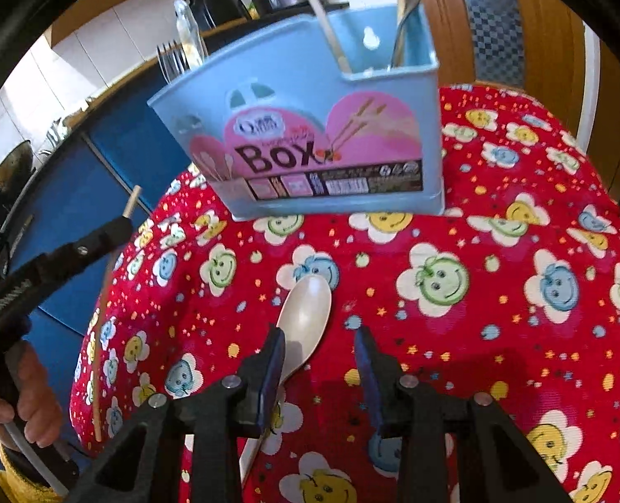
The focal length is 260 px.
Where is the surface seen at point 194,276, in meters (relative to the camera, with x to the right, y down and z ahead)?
(-0.095, 0.019, 0.193)

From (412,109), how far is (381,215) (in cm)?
6.9

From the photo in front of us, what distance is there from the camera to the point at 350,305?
0.137 meters

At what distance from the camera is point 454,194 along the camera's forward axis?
0.168 metres

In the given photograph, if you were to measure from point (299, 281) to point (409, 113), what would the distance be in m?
0.110

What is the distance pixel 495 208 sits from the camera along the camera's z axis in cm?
14.4

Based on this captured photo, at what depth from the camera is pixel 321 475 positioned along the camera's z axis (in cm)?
8.5

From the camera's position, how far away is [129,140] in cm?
44.9

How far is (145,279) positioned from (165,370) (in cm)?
11.1

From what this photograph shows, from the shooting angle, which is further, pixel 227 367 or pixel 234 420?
pixel 227 367

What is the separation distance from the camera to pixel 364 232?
15.2 cm

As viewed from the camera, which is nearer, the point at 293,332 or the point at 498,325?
the point at 498,325

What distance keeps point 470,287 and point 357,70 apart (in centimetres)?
15.4

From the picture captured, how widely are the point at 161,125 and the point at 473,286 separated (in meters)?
0.692

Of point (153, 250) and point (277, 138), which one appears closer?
point (277, 138)

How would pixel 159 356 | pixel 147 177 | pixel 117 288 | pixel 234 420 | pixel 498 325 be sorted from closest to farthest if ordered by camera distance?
1. pixel 234 420
2. pixel 498 325
3. pixel 159 356
4. pixel 117 288
5. pixel 147 177

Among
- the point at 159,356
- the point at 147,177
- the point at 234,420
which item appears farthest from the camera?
the point at 147,177

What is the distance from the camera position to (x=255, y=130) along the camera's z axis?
0.135m

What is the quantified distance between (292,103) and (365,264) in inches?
3.87

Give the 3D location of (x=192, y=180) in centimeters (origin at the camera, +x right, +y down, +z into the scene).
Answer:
(-18.1, -11.1, 35.2)

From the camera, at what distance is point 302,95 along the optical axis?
111 mm

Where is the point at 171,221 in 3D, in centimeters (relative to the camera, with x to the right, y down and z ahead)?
(-18.0, -4.2, 29.4)

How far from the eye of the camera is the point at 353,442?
0.092m
